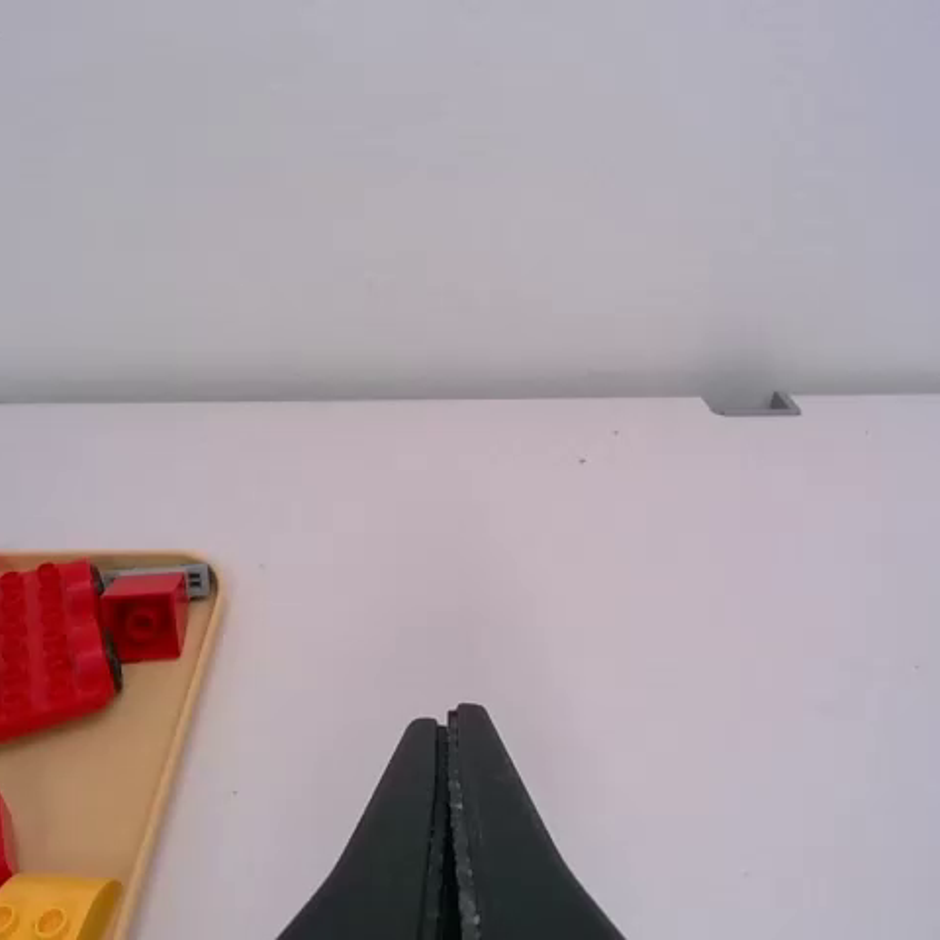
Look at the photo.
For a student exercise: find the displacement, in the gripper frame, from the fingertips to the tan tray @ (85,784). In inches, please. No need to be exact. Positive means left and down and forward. 6, 6, 6
